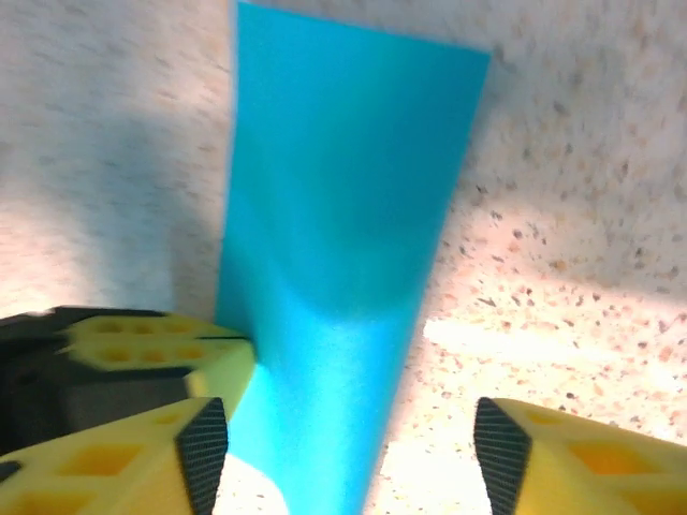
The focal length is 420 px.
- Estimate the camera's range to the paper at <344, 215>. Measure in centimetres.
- Looks like 13.4 centimetres.
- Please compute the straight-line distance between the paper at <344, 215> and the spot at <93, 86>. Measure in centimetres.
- I get 11.3 centimetres.
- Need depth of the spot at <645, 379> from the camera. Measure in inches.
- It's 4.6 inches away.
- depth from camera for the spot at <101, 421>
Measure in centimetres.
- It's about 11.9 centimetres away.
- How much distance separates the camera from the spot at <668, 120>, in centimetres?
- Looks like 9.5 centimetres.
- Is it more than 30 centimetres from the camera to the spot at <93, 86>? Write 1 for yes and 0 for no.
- 0
